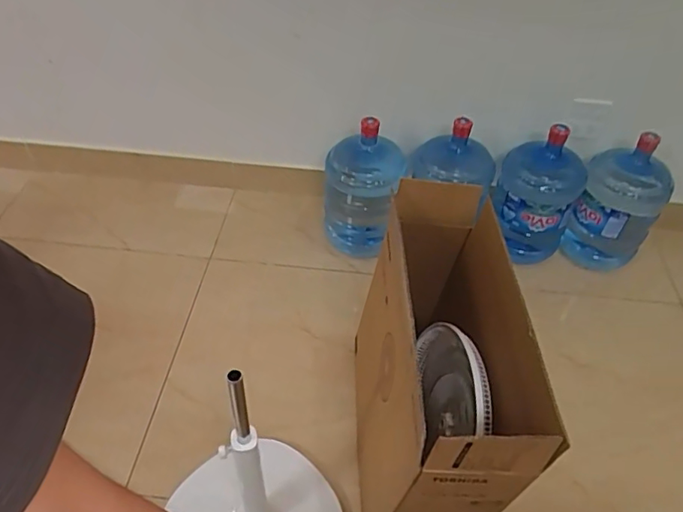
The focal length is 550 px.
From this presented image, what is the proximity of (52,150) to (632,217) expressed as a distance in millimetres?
2005

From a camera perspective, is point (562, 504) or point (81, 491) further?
point (562, 504)

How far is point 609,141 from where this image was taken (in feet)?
5.88

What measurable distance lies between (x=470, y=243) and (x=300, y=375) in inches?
28.49

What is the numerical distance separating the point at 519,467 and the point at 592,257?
115.3 centimetres

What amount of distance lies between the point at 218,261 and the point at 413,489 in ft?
3.87

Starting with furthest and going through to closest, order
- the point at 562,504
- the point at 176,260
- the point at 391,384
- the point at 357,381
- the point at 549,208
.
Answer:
1. the point at 176,260
2. the point at 549,208
3. the point at 357,381
4. the point at 562,504
5. the point at 391,384

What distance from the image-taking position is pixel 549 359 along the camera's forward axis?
162.9 centimetres

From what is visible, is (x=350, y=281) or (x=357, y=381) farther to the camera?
(x=350, y=281)

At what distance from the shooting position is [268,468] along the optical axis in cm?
134.0

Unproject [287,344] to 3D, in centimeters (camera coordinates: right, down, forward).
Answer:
(-17.4, 28.6, 176.6)

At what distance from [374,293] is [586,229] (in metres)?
0.81

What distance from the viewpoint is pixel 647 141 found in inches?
60.26

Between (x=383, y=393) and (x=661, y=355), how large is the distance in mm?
953

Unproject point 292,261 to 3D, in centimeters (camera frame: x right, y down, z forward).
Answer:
(-18.0, 2.1, 199.1)

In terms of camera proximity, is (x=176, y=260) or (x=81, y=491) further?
(x=176, y=260)

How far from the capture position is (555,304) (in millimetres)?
1767

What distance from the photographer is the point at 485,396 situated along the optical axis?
1143 mm

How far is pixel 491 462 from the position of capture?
86.2cm

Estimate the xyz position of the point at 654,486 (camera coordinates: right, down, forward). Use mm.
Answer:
(797, 587, 1387)

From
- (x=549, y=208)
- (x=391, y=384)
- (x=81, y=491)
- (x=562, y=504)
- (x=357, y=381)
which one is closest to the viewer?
(x=81, y=491)

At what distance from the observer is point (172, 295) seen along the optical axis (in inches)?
72.77

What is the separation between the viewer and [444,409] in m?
1.24
